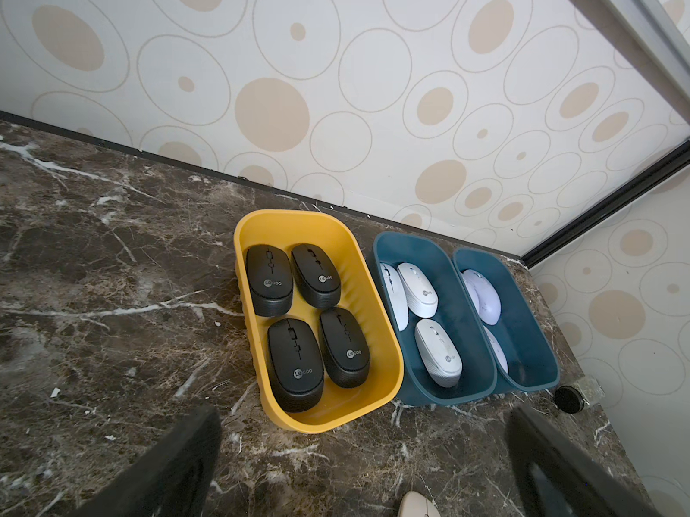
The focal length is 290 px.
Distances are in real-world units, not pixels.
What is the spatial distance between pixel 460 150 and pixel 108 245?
1.749ft

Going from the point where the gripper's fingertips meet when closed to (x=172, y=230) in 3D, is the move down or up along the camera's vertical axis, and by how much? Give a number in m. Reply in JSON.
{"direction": "up", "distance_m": 0.083}

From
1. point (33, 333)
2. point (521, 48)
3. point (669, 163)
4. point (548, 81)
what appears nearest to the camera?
point (33, 333)

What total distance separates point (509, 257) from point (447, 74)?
0.502 meters

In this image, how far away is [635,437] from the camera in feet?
1.868

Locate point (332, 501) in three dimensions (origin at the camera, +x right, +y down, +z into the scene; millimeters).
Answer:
(-12, 228, 291)

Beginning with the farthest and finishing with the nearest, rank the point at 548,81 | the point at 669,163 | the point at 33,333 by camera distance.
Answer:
the point at 669,163 > the point at 548,81 > the point at 33,333

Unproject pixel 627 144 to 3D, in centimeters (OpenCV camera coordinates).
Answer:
(55.8, -21.1, 53.8)

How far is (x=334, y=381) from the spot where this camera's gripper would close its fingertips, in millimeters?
261

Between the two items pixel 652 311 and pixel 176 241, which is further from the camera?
pixel 652 311

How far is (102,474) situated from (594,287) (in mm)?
914

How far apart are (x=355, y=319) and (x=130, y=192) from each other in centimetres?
32.1

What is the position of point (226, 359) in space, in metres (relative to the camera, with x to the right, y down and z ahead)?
(-0.126, 0.102, 0.320)

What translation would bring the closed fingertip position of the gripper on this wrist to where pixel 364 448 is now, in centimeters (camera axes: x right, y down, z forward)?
(1.8, 15.4, 23.5)

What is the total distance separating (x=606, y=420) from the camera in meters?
0.553

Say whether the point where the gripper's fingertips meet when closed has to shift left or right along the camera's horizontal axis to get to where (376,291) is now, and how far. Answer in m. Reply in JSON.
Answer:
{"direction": "right", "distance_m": 0.036}

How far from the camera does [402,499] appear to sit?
310 mm

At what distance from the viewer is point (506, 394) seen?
0.473 m

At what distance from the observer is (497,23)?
367 mm

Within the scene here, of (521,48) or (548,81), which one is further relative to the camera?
(548,81)

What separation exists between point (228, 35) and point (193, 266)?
261 millimetres

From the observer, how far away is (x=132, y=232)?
1.149ft

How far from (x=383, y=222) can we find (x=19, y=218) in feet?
1.595

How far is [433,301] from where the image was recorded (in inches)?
18.36

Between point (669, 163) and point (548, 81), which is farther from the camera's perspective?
point (669, 163)

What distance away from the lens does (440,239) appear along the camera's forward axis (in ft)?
2.124

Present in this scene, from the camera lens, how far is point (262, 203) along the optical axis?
46.3 cm
